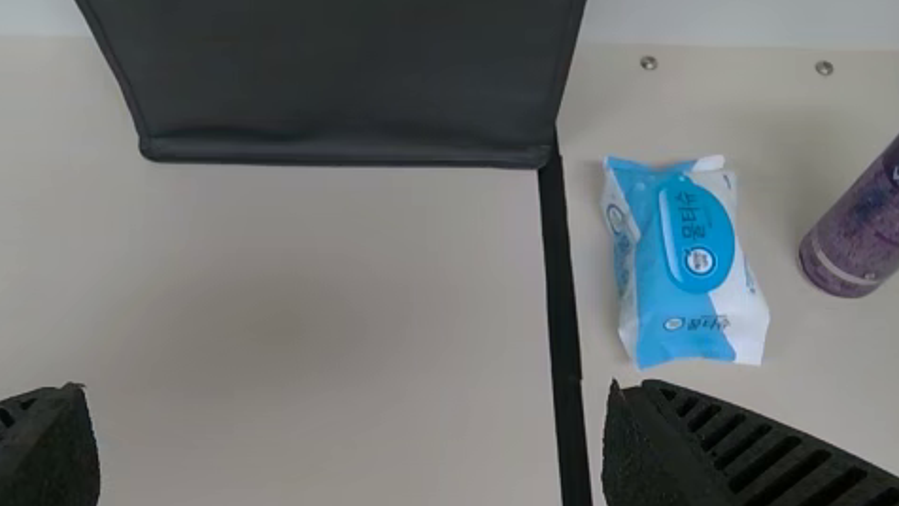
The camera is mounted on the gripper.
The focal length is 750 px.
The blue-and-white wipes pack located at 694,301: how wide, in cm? 7.4 cm
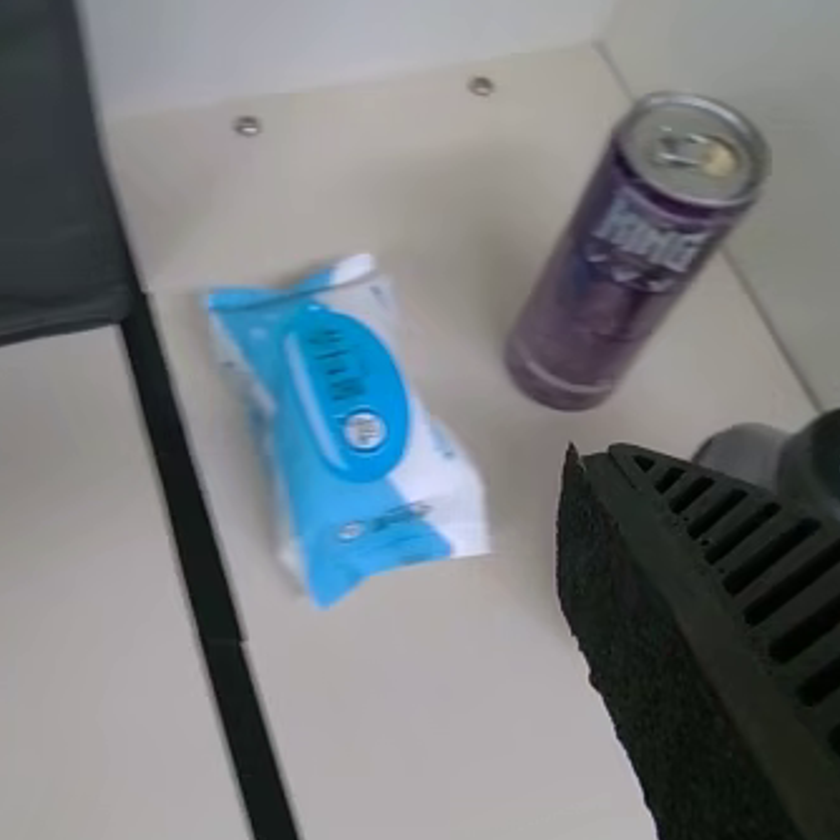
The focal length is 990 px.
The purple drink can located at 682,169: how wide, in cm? 4.8 cm
